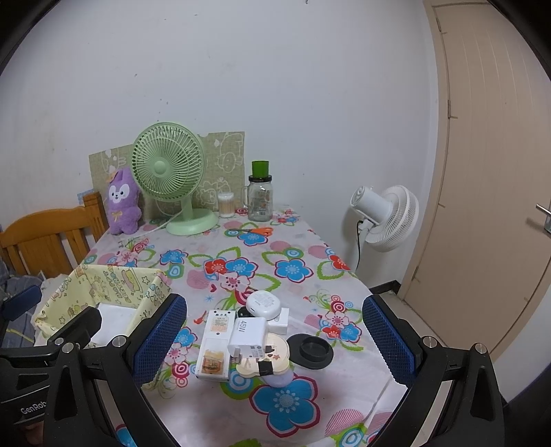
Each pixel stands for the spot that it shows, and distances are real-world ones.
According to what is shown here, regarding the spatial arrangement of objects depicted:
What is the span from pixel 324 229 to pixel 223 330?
28.78 inches

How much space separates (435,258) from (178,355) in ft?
4.307

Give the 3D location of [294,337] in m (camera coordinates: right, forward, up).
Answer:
(0.031, 0.288, -0.152)

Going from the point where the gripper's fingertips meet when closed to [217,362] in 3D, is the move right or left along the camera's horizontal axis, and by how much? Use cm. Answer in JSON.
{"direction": "left", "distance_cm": 7.3}

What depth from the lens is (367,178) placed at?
2.849 ft

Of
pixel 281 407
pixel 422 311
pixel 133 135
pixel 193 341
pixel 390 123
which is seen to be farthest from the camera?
pixel 422 311

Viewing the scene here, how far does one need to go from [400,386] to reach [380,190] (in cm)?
90.3

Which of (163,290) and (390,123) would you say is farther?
(390,123)

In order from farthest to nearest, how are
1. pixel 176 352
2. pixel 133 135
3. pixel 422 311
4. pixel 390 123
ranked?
pixel 422 311
pixel 390 123
pixel 133 135
pixel 176 352

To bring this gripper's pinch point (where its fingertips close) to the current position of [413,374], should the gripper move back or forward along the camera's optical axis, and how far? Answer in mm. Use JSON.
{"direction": "back", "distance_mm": 76}

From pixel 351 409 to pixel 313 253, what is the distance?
364 mm

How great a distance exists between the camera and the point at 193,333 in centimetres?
28.8

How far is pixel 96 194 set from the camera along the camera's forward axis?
21.60 inches

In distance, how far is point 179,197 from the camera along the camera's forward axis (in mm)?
520

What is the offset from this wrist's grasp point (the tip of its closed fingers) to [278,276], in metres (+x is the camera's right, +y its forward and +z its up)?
(0.008, 0.293, -0.047)

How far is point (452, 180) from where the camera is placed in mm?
800

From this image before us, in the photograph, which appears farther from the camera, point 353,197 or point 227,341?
point 353,197

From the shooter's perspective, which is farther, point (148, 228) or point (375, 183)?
point (375, 183)

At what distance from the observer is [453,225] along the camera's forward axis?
32.98 inches

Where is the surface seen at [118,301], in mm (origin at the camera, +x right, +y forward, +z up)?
(-278, 292, -119)

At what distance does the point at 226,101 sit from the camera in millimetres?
591

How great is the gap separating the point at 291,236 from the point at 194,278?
0.283 metres

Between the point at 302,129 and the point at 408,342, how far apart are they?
77.2cm

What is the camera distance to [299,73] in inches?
23.43

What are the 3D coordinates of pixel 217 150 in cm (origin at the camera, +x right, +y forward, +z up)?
(-19.2, 66.1, 28.7)

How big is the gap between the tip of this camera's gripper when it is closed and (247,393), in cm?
18.1

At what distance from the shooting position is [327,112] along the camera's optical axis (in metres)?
0.692
